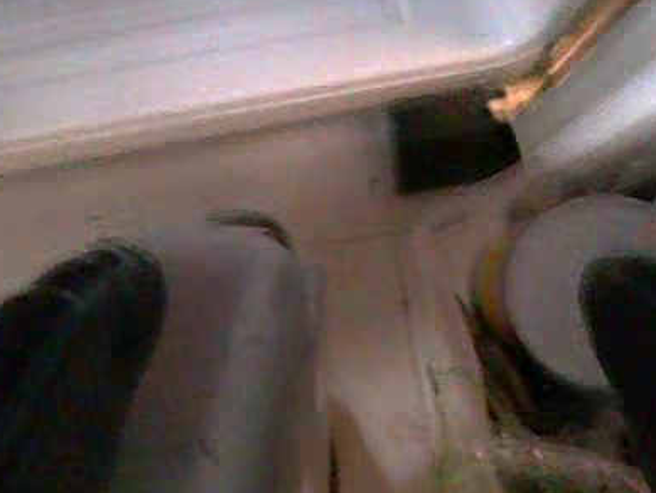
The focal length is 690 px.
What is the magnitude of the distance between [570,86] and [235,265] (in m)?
0.28

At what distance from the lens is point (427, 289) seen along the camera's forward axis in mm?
498

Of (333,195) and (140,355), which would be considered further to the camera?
(333,195)

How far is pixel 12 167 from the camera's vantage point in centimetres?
47.3

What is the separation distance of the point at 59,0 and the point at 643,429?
0.41 meters

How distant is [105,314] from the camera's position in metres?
0.08

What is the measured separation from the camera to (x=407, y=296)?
1.638 feet

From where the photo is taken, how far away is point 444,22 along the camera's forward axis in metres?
0.41

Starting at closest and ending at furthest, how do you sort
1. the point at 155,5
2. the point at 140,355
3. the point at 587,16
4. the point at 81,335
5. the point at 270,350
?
the point at 81,335 < the point at 140,355 < the point at 270,350 < the point at 587,16 < the point at 155,5

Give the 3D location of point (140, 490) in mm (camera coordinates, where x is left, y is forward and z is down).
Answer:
(25, 93, 33)

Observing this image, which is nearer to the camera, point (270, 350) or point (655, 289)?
point (655, 289)

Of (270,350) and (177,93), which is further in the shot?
(177,93)

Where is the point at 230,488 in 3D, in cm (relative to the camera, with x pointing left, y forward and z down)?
(1.5, 10.3, 3.6)

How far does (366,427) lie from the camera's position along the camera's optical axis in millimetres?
502

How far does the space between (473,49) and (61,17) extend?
25.0cm

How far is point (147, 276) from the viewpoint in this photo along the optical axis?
100 millimetres

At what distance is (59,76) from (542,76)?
30.1 centimetres

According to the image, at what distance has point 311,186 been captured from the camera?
18.89 inches

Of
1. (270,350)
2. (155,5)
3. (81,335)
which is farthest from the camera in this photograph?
(155,5)

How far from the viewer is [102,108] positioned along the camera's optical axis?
426mm

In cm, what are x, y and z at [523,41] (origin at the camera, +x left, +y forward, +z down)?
(-11.8, 40.6, -12.4)

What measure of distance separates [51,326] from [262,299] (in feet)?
0.22
